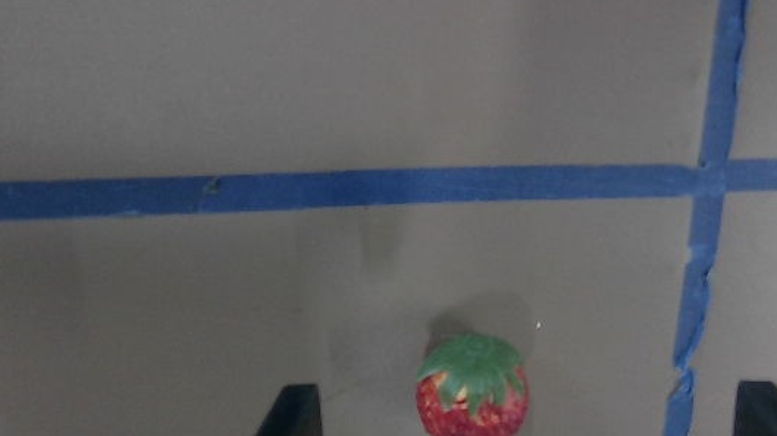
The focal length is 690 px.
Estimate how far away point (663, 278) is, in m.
0.208
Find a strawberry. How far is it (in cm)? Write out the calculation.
Position in the image: (472, 392)
Opposite edges: (417, 391), (528, 391)
Size in pixels = 528 - 417 = 111 px
True size ≈ 3.0 cm
Depth = focal length × true size / size in pixels = 690 × 3.0 / 111 = 18.6 cm
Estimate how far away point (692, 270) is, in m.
0.209
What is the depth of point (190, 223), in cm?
17.5
